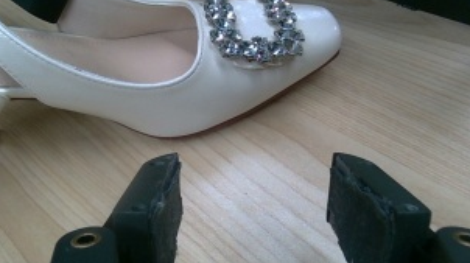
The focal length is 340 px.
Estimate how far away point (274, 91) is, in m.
0.166
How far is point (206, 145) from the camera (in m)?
0.173
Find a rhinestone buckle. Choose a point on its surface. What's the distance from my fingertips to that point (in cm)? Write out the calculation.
Where the fingertips would meet: at (254, 181), depth ≈ 11.2 cm
Rhinestone buckle: at (266, 52), depth ≈ 14.4 cm
Forward = object depth − fingertip depth = 14.4 − 11.2 = 3.2 cm
Right of the fingertips ≈ 0.8 cm
Down from the fingertips ≈ -5.3 cm
Straight-line distance = √(forward² + right² + down²) = √(3.2² + 0.8² + (-5.3)²) = 6.2 cm
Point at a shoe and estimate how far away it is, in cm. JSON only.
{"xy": [164, 64], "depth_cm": 18.7}
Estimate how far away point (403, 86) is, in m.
0.172
